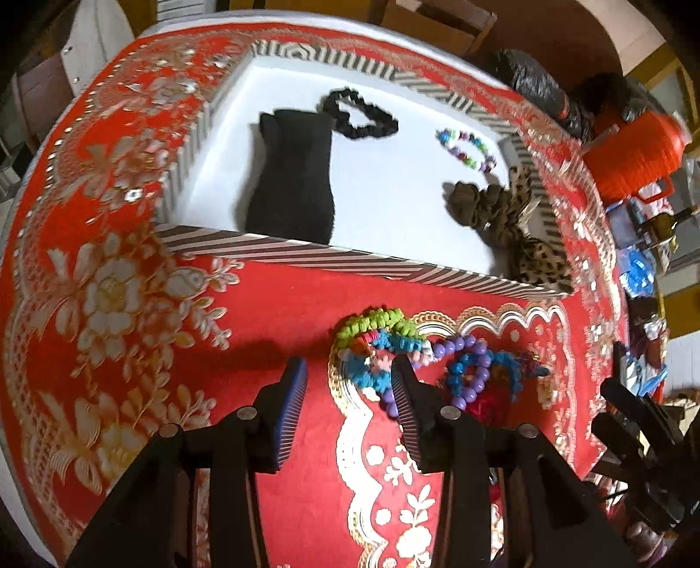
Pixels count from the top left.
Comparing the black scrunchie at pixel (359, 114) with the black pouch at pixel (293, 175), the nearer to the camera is the black pouch.
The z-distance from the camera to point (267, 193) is 13.4 centimeters.
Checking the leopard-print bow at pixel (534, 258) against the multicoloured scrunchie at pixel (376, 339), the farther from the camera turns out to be the leopard-print bow.
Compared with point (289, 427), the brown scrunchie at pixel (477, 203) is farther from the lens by 12.1 centimeters.
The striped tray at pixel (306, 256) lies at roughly 14.0 centimeters from the camera.
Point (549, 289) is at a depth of 17.6 centimeters.
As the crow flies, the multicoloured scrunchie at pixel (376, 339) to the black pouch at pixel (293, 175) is 10.7 centimeters.
